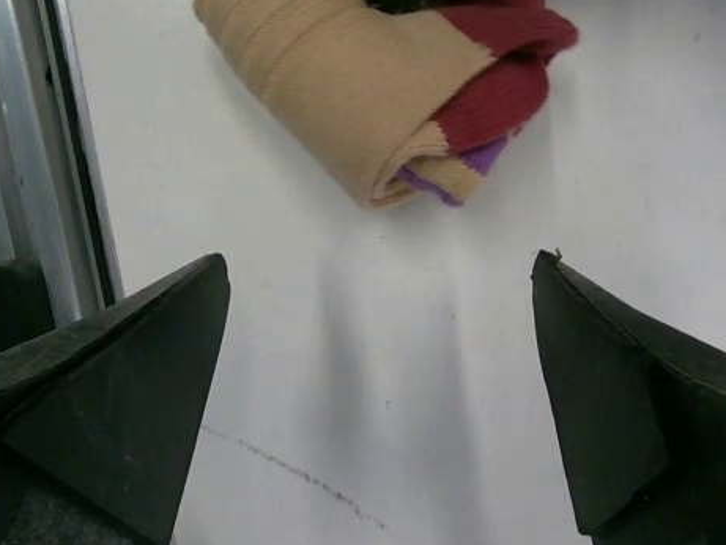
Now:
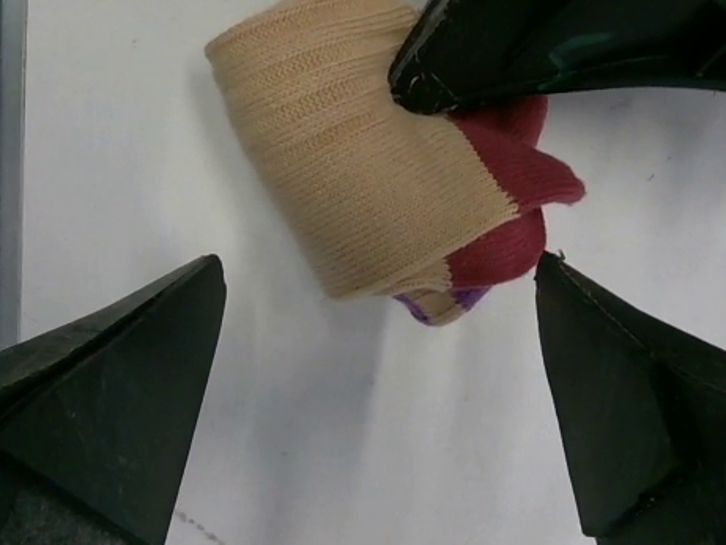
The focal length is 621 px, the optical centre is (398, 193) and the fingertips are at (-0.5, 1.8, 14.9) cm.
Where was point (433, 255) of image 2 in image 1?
[417, 117]
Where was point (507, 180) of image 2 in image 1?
[480, 33]
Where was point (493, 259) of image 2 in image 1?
[488, 112]
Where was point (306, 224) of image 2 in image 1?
[308, 131]
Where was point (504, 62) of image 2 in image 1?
out of view
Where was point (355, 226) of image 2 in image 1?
[342, 114]
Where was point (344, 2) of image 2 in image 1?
out of view
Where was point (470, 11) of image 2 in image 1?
out of view
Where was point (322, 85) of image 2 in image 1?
[282, 1]
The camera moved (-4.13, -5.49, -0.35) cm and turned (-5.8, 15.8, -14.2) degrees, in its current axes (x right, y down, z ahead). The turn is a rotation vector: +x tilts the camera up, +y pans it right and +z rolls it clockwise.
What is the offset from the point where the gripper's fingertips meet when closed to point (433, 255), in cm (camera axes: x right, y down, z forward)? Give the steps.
In image 1: (417, 117)
Lens distortion: small
Corrected for the turn = (417, 117) rotated by (5.8, -15.8, 14.2) degrees = (270, 35)
Shift in y = 35 - 255 = -220 px
Pixels from centre = 35 - 193 = -158 px
Depth = (focal length × move down - pixels from centre × move ahead) / shift = (621 × (-5.49) - (-158) × (-0.35)) / (-220) = (-3409.29 - 55.3) / (-220) = -3464.59 / (-220) = 15.7 cm
Right of the camera = (x - centre x) × depth / focal length = (433 - 398) × 15.7 / 621 = 0.9 cm
Down from the camera = (y - centre y) × depth / focal length = (255 - 193) × 15.7 / 621 = 1.6 cm
Offset = (right, down, depth) - fingertips = (0.9, 1.6, 15.7) - (-0.5, 1.8, 14.9) = (1.4, -0.2, 0.8) cm
Between the fingers? maybe
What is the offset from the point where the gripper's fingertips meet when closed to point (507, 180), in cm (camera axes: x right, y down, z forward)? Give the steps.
In image 1: (480, 33)
Lens distortion: small
Corrected for the turn = (480, 33) rotated by (5.8, -15.8, 14.2) degrees = (355, -30)
Shift in y = -30 - 180 = -210 px
Pixels from centre = -30 - 193 = -223 px
Depth = (focal length × move down - pixels from centre × move ahead) / shift = (621 × (-5.49) - (-223) × (-0.35)) / (-210) = (-3409.29 - 78.05) / (-210) = -3487.34 / (-210) = 16.6 cm
Right of the camera = (x - centre x) × depth / focal length = (507 - 398) × 16.6 / 621 = 2.9 cm
Down from the camera = (y - centre y) × depth / focal length = (180 - 193) × 16.6 / 621 = -0.3 cm
Offset = (right, down, depth) - fingertips = (2.9, -0.3, 16.6) - (-0.5, 1.8, 14.9) = (3.4, -2.1, 1.7) cm
Between the fingers? no
